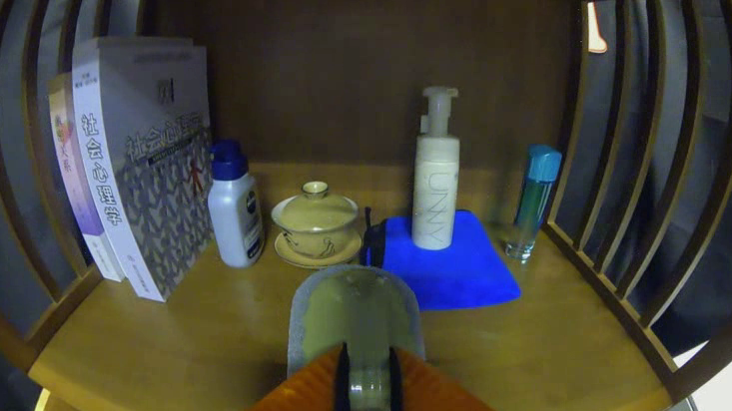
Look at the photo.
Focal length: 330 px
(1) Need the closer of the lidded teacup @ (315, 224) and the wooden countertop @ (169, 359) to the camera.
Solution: That's the wooden countertop.
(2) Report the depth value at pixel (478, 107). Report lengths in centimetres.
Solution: Its depth is about 35.1 cm.
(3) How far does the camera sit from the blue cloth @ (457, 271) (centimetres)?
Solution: 28.9 cm from the camera.
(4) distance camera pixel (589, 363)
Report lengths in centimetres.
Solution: Maybe 19.0 cm.
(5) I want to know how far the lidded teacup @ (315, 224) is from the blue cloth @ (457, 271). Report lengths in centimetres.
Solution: Estimated: 13.9 cm.
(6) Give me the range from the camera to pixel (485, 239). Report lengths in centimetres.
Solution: Around 33.8 cm.
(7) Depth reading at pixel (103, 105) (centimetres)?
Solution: Roughly 16.0 cm from the viewpoint.
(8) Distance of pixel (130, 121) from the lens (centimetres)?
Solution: Pixel (130, 121) sits about 19.4 cm away.
